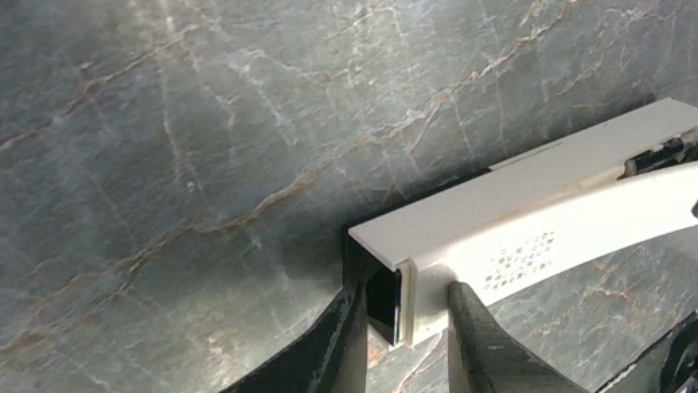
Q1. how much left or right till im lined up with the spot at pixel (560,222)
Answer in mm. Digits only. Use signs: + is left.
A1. -43

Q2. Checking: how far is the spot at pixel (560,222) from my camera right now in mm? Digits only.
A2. 163

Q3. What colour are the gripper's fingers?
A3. Dark grey or black.

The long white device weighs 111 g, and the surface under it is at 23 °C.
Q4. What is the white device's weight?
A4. The white device weighs 111 g.

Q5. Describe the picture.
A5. Two dark gripper fingers are at the end of a long whitish device with a cluster of small holes, on a grey marbled surface with brown and pale veins.

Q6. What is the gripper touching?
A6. The gripper's fingers are at the near end of a long device with a curved cover.

